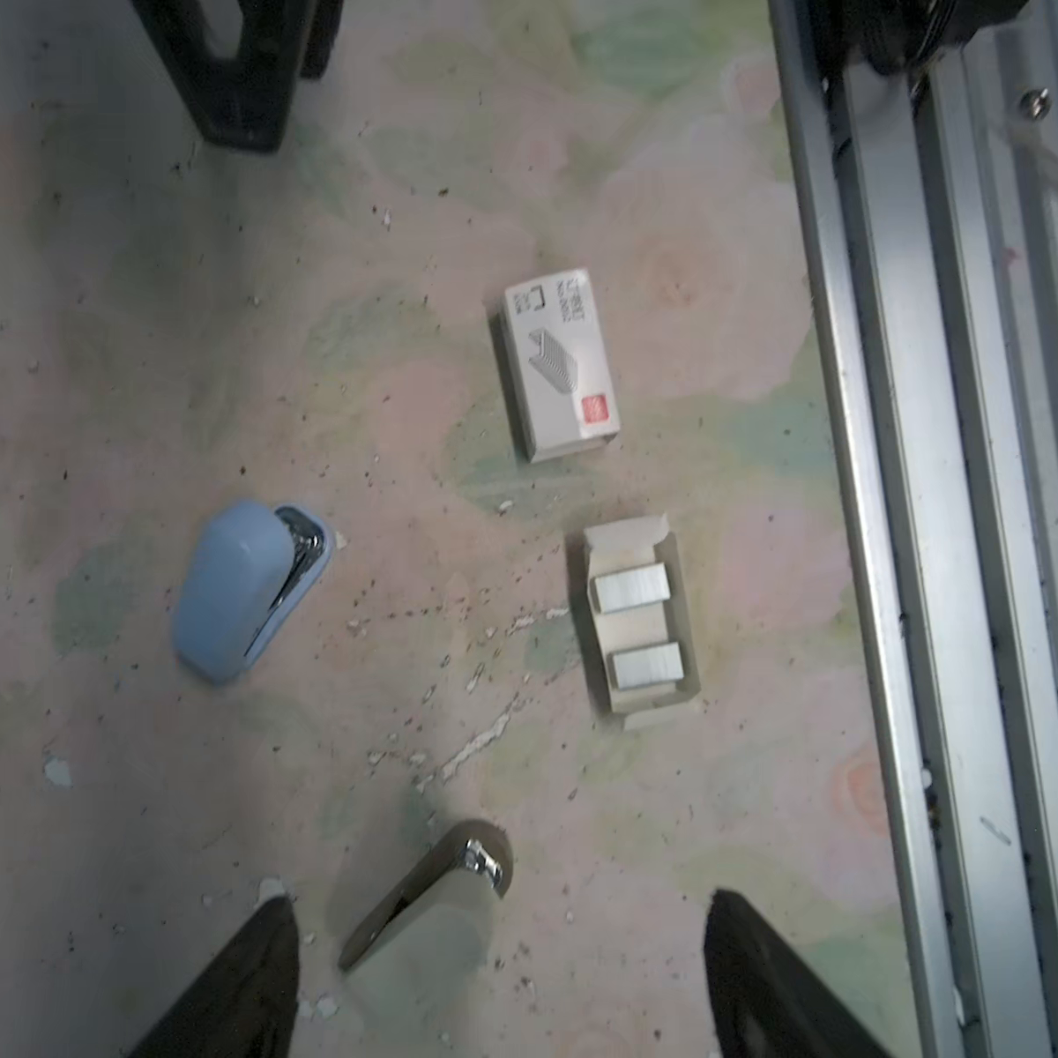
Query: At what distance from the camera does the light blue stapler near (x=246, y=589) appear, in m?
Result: 0.185 metres
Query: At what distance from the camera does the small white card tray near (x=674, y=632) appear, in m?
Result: 0.213 metres
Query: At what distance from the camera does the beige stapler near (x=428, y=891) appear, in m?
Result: 0.197 metres
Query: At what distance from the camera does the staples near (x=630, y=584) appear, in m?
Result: 0.211 metres
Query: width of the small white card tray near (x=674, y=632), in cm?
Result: 3.4 centimetres
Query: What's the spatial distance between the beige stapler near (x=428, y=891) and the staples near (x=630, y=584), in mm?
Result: 118 millimetres
